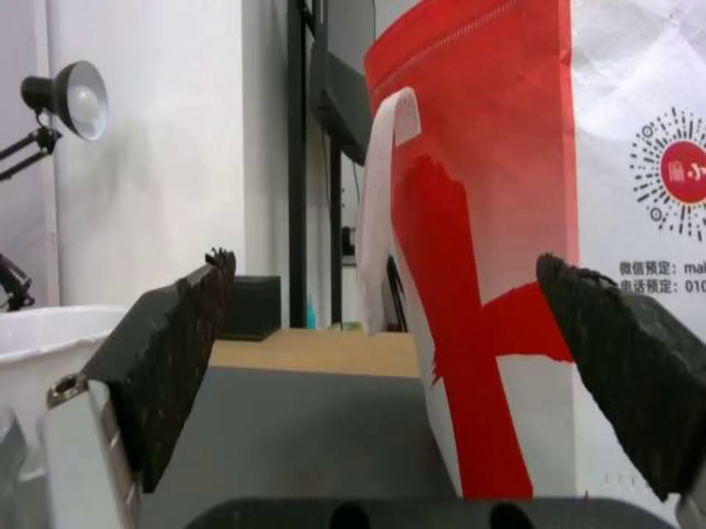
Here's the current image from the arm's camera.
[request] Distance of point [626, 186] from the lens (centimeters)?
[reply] Approximately 15.8 cm.
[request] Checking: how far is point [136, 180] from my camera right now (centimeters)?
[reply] Approximately 93.5 cm.
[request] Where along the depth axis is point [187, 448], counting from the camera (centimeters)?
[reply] 38.3 cm or so.
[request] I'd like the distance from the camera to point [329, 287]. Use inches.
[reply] Around 59.9 in.
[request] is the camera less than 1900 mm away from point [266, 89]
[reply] Yes
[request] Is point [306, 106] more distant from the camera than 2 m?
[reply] No
